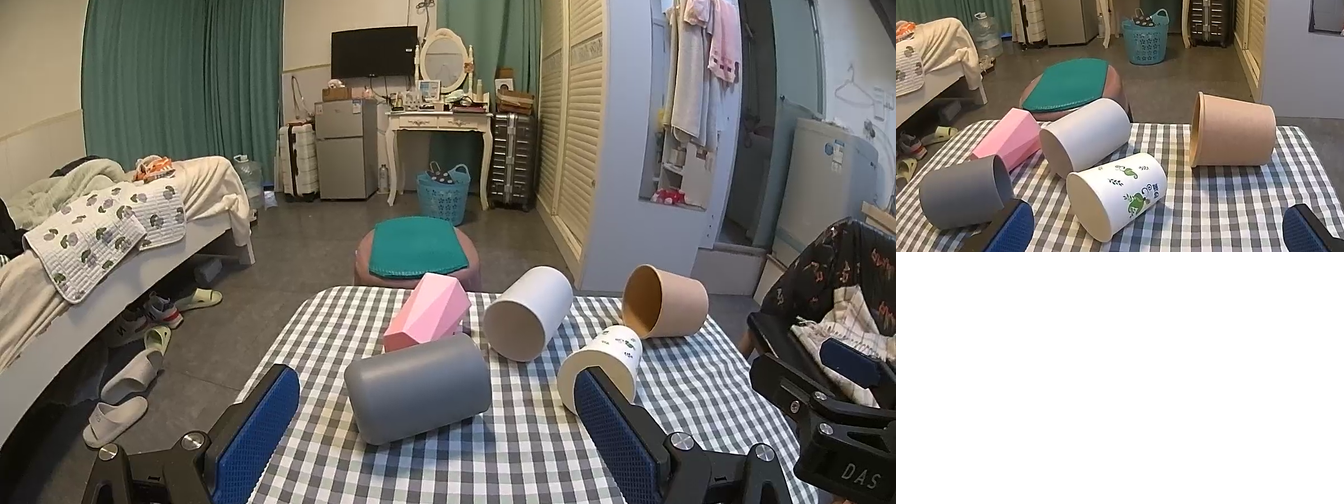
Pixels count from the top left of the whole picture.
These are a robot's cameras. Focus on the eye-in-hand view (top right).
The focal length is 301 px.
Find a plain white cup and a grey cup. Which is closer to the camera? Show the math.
Plain white cup: at (1085, 142), depth ≈ 33.1 cm
Grey cup: at (966, 191), depth ≈ 24.9 cm
Compare the depths: 24.9 < 33.1
Closer to the camera: grey cup
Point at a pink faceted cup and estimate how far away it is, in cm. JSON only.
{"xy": [1009, 140], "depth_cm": 34.5}
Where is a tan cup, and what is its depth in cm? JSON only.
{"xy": [1233, 130], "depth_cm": 31.1}
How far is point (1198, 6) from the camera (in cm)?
228.0
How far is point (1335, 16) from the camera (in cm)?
115.6
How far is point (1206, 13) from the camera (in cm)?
228.1
